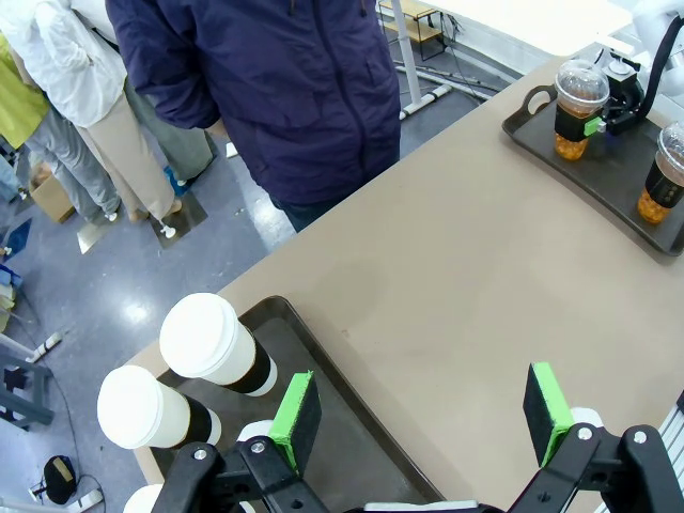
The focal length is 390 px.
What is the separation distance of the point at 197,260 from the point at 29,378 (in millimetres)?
1308

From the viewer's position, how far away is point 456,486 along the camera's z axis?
0.387 meters

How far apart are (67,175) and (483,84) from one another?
102.53 inches

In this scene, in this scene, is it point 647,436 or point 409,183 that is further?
point 409,183

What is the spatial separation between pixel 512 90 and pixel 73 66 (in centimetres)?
149.2

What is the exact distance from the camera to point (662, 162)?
40.3 centimetres

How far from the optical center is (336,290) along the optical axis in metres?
0.554

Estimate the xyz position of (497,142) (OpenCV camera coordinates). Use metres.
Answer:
(0.280, -0.214, 0.636)

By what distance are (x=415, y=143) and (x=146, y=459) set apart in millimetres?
1918

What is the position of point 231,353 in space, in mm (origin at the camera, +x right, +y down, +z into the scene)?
(-113, 94, 381)

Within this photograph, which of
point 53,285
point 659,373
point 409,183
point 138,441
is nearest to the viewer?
point 138,441

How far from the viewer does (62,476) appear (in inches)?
49.14

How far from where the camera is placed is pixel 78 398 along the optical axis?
153.8 centimetres

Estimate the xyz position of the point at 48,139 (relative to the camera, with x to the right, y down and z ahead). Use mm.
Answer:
(-1515, -634, 1524)

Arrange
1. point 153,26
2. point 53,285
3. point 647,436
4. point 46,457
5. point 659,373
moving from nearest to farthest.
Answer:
point 647,436, point 659,373, point 153,26, point 46,457, point 53,285

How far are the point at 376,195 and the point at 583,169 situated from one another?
1.211 ft

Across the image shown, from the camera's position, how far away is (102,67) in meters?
1.204

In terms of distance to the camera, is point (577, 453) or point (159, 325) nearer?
point (577, 453)

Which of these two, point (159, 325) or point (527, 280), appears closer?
point (527, 280)

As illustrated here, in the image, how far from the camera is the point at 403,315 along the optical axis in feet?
1.683

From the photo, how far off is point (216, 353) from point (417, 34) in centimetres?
265.0

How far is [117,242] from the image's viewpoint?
2017 millimetres

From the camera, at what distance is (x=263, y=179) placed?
0.727 m
